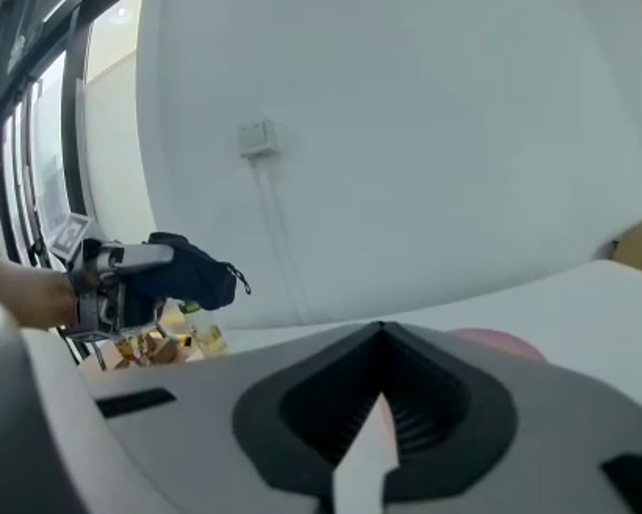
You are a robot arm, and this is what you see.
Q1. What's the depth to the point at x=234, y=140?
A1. 58.1 cm.

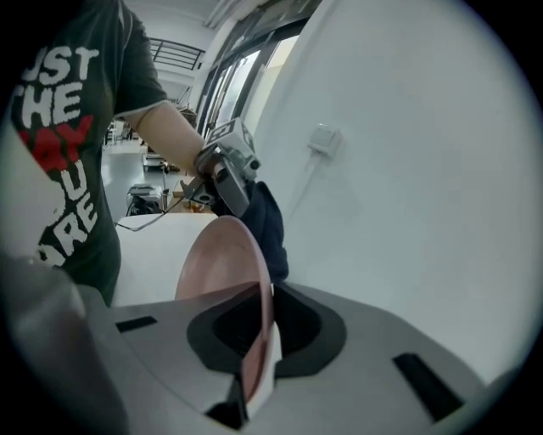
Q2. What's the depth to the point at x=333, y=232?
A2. 39.3 cm.

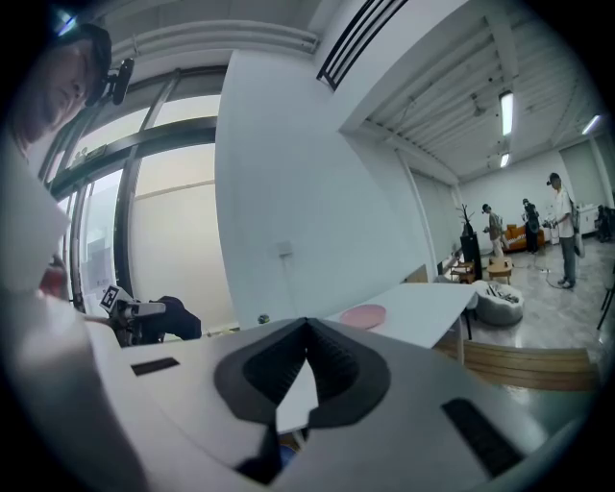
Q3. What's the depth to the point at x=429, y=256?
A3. 164.7 cm.

